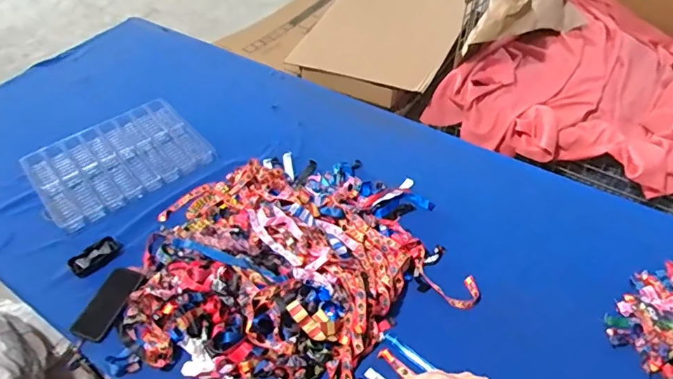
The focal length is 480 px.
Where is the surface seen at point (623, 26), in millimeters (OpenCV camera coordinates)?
(1324, -750, 2234)

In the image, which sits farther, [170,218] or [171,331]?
[170,218]

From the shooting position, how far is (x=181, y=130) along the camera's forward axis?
141.5cm

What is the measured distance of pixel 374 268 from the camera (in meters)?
1.012

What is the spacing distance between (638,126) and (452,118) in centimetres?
67.7

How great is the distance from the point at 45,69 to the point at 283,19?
4.488 feet

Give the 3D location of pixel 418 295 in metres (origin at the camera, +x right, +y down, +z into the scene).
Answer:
(0.173, 0.226, 1.022)

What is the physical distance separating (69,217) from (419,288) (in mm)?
866

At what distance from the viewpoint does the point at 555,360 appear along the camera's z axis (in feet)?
2.996

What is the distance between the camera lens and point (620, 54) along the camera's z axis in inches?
80.57

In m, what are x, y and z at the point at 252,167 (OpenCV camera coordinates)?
(-0.218, -0.058, 1.258)

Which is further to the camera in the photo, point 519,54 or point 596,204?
point 519,54

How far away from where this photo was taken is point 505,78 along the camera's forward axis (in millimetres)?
1938

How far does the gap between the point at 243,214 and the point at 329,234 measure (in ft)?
0.736

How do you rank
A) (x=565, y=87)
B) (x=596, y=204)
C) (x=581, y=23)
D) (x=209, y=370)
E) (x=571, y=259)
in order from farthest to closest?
(x=581, y=23) > (x=565, y=87) > (x=596, y=204) > (x=571, y=259) > (x=209, y=370)

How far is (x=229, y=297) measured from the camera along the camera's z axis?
0.933 meters

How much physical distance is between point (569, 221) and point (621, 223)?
0.118 m

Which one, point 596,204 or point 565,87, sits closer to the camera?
point 596,204

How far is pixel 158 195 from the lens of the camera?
4.149 feet

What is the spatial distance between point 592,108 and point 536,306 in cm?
112.8

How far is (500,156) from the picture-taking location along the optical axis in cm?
145.6

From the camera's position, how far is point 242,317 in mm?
921

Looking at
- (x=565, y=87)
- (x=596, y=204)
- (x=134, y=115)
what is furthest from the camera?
(x=565, y=87)
